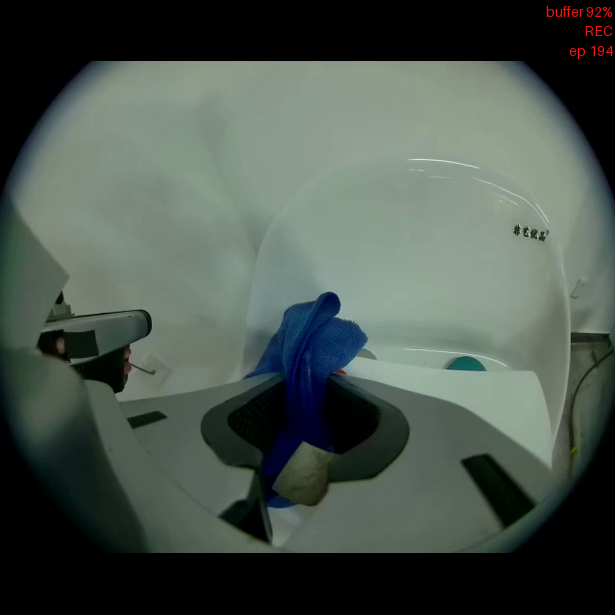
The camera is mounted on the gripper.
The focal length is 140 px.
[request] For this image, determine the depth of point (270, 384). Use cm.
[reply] 8.0 cm
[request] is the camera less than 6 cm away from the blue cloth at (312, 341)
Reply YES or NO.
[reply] NO
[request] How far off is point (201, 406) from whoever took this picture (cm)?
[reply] 4.8 cm
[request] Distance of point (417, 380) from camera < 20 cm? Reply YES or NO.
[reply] YES
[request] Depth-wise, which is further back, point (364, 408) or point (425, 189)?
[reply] point (425, 189)
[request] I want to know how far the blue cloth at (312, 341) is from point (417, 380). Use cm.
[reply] 10.6 cm
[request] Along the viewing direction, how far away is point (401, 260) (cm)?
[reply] 12.5 cm
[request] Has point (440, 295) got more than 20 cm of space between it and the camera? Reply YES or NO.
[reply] NO
